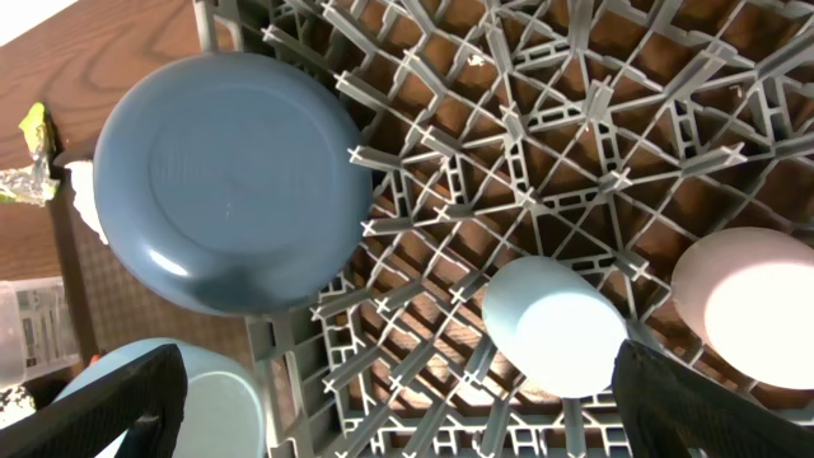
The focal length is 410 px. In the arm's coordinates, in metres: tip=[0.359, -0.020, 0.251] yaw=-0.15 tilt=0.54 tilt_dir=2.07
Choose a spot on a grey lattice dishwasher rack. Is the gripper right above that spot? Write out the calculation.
Grey lattice dishwasher rack: at (578, 185)
Where the gripper would land: (501, 279)
Error right in the image ~ 0.049 m
Error up in the image ~ 0.066 m
Image right, in the arm's axes = (cos(yaw), sin(yaw)) = (cos(-0.15), sin(-0.15)) = (0.989, -0.149)
Image up, in the arm's axes = (-sin(yaw), cos(yaw)) = (0.149, 0.989)
Move = error right * image right + error up * image up = 0.049 * (0.989, -0.149) + 0.066 * (0.149, 0.989) = (0.058, 0.058) m
New position = tip + move = (0.359, -0.020) + (0.058, 0.058) = (0.417, 0.038) m
Distance to move = sqrt(0.058**2 + 0.058**2) = 0.082 m
Lined up (within 0.02 m)? 0.082 >= 0.02, so no
